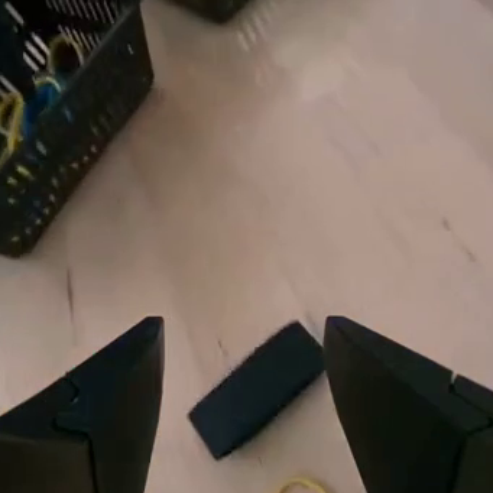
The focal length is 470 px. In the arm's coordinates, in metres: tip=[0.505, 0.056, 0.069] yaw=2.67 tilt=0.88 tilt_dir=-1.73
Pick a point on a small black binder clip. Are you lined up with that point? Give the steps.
Small black binder clip: at (255, 389)
Where the gripper would land if lowered vertically: (300, 389)
Offset right in the picture ≈ -0.015 m
Offset up in the picture ≈ 0.000 m
Picture right, in the arm's axes = (cos(yaw), sin(yaw)) = (cos(2.67), sin(2.67)) = (-0.891, 0.454)
Picture up, in the arm's axes = (-sin(yaw), cos(yaw)) = (-0.454, -0.891)
Move = offset right × picture right + offset up × picture up = -0.015 × (-0.891, 0.454) + 0.000 × (-0.454, -0.891) = (0.013, -0.007) m
Goal = tip + move = (0.505, 0.056) + (0.013, -0.007) = (0.518, 0.049) m
Distance to move = √(0.013² + (-0.007)²) = 0.015 m
Lined up (within 0.02 m)? 0.015 < 0.02, so yes
